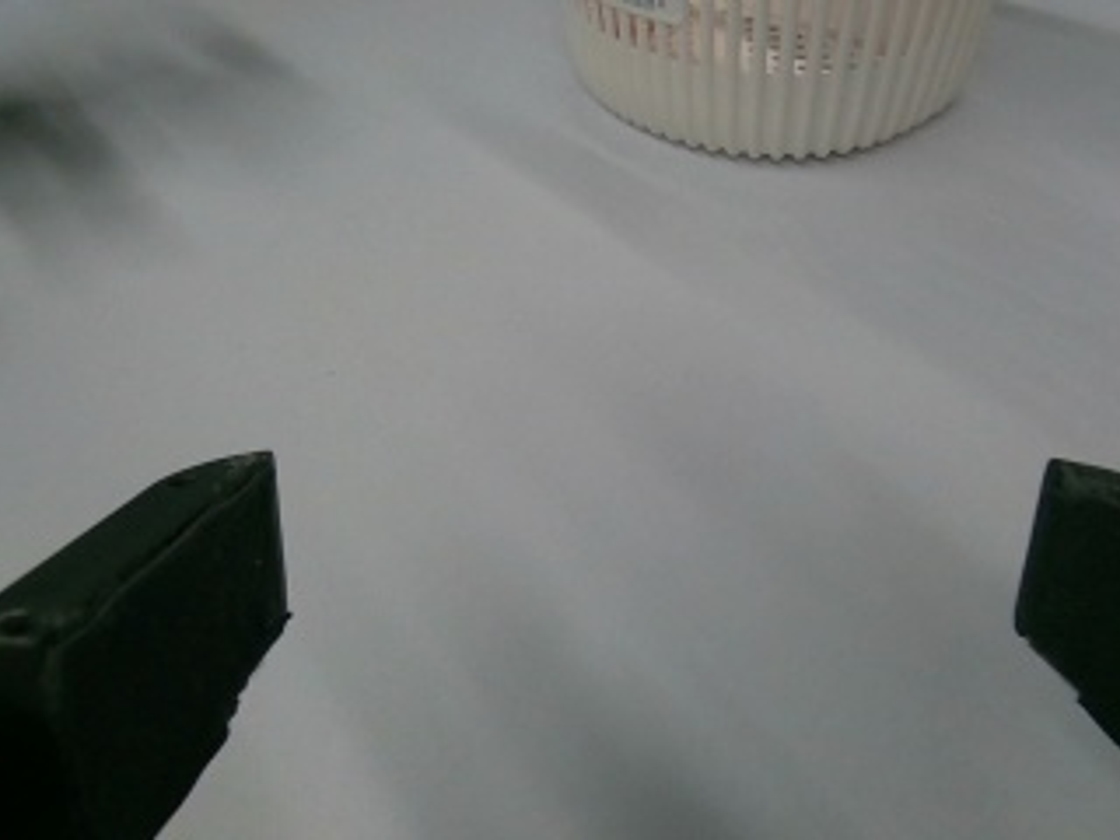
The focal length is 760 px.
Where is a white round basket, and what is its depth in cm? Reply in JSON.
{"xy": [750, 78], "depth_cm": 22.6}
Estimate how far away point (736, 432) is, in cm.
18.5
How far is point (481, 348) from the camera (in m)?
0.21
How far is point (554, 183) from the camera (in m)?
0.26
